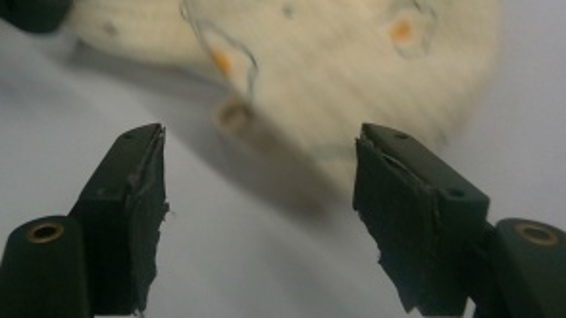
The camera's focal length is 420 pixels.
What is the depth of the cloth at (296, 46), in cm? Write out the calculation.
Actual span ≈ 17.3 cm
Edge pixels: (95, 46), (497, 46)
Span in pixels = 497 − 95 = 402 px
Distance = focal length × actual span / span in pixels = 420 × 17.3 / 402 = 18.1 cm
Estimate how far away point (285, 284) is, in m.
0.137
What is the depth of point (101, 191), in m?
0.072
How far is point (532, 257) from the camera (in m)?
0.061
